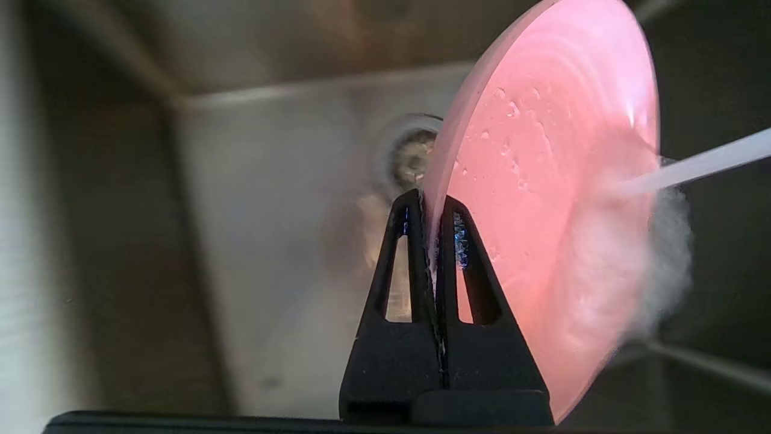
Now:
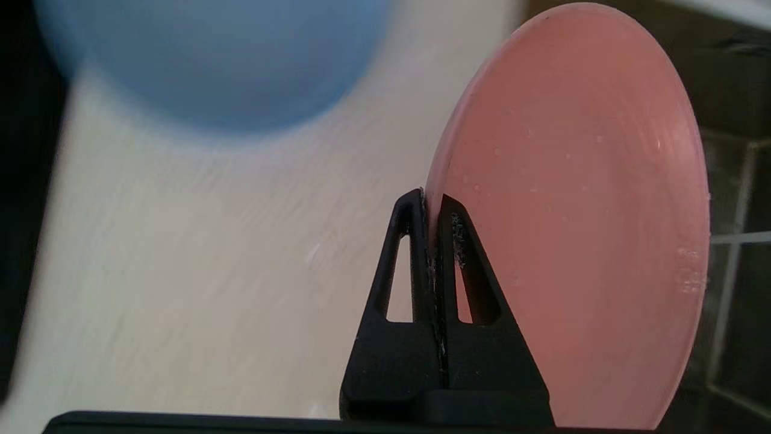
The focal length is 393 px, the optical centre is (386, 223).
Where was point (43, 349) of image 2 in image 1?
out of view
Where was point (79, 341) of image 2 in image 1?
out of view
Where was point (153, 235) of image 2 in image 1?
out of view
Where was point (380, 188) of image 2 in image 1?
out of view
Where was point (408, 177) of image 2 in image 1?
out of view
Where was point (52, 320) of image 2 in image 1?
out of view
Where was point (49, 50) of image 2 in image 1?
out of view
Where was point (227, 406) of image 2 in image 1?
out of view
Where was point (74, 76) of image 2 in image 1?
out of view
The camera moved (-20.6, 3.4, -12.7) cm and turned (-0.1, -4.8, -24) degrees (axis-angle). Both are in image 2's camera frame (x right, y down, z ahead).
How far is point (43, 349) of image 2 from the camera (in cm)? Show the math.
Match in image 1: out of view, so can't triangulate
Depth by eye ≈ 25.3 cm
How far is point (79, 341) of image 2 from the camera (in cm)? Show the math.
Match in image 1: out of view, so can't triangulate
Depth by eye ≈ 25.7 cm
